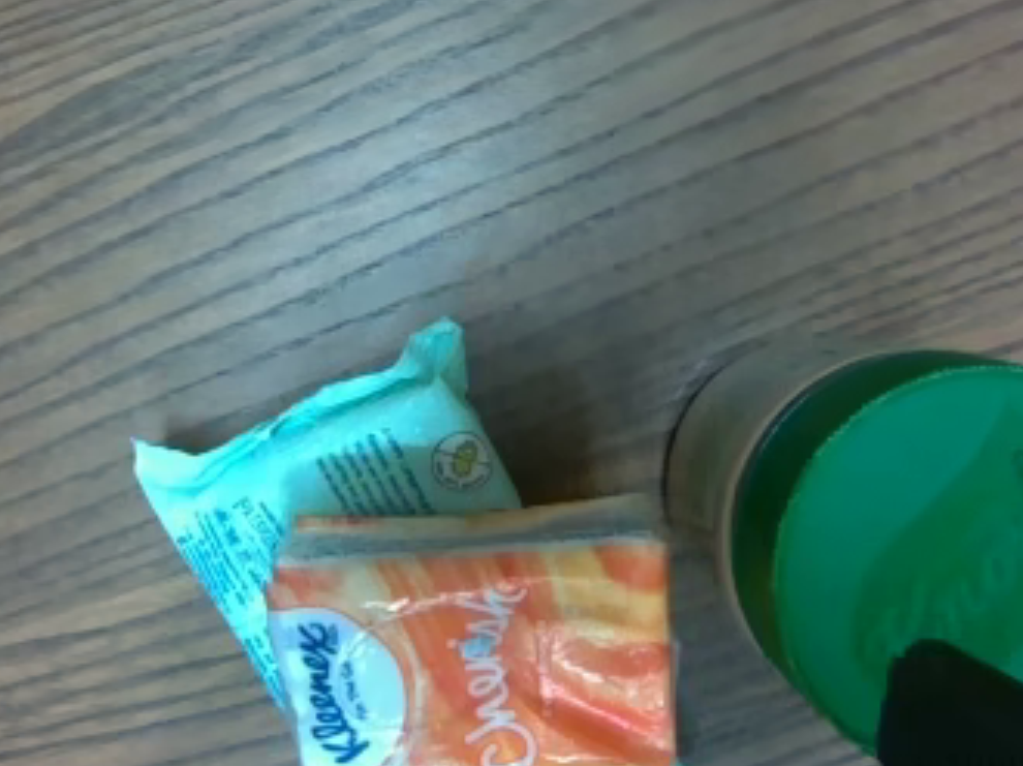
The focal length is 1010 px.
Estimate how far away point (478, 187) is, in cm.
23.7
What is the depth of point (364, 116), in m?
0.238
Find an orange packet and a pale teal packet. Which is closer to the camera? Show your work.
Orange packet: pixel (466, 627), depth: about 17.7 cm
Pale teal packet: pixel (376, 451), depth: about 20.7 cm
Compare the depths: 17.7 < 20.7
Closer: orange packet
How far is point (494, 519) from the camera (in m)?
0.199
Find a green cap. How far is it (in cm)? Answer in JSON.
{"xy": [990, 522], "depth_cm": 14.9}
